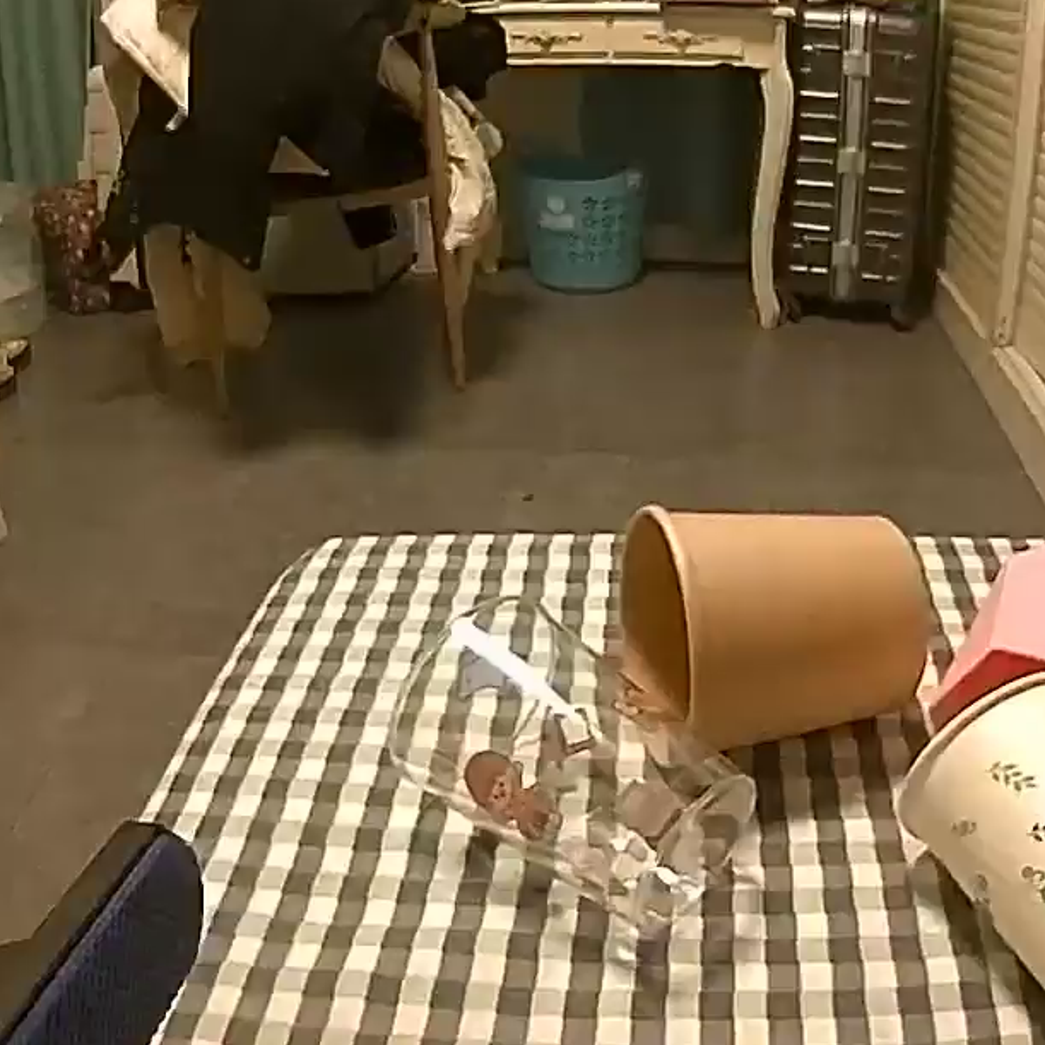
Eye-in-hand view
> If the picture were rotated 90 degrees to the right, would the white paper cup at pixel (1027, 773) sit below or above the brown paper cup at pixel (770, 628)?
Below.
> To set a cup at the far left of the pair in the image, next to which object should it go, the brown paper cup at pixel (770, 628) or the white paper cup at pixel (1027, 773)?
The brown paper cup.
